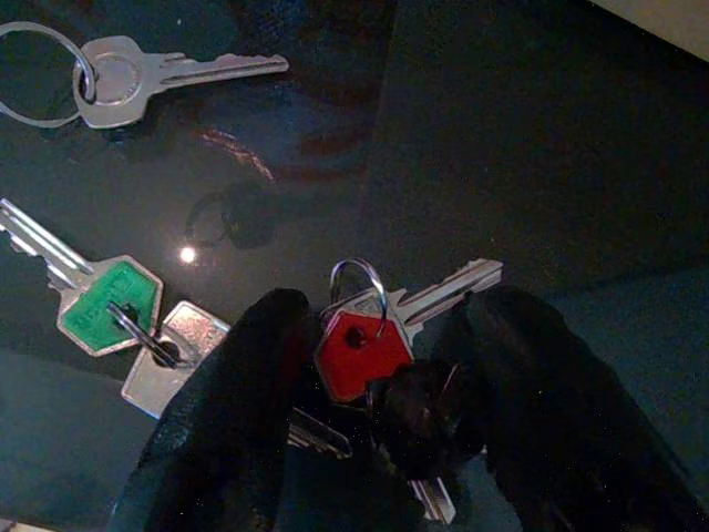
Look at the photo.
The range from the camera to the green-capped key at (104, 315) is 10.7 cm.
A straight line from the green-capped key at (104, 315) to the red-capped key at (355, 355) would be 6.1 cm long.
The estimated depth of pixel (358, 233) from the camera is 12.0 cm.
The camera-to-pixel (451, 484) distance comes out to 10.2 cm.
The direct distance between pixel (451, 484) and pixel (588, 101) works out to 11.0 cm.
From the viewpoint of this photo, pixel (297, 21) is 13.1 cm away.
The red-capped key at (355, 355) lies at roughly 10.1 cm from the camera.
